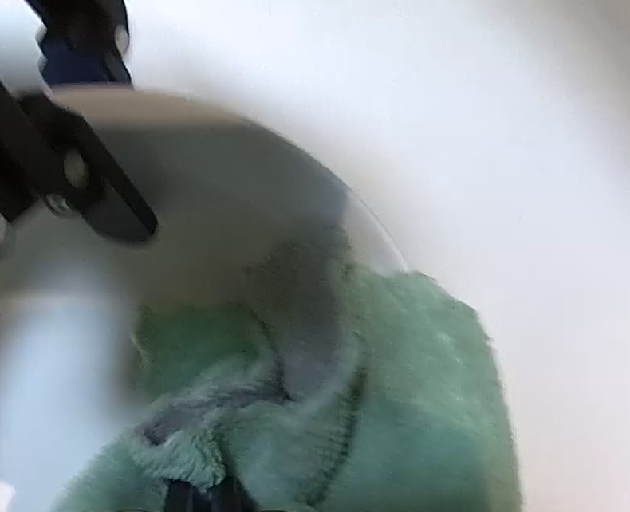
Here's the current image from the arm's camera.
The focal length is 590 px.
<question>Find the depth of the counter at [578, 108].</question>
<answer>I'd estimate 363mm.</answer>
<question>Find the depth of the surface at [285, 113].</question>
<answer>I'd estimate 269mm.</answer>
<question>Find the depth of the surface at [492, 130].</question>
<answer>I'd estimate 319mm.</answer>
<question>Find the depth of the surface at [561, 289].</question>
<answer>I'd estimate 300mm.</answer>
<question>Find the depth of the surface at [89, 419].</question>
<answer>I'd estimate 185mm.</answer>
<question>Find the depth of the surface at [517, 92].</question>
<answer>I'd estimate 341mm.</answer>
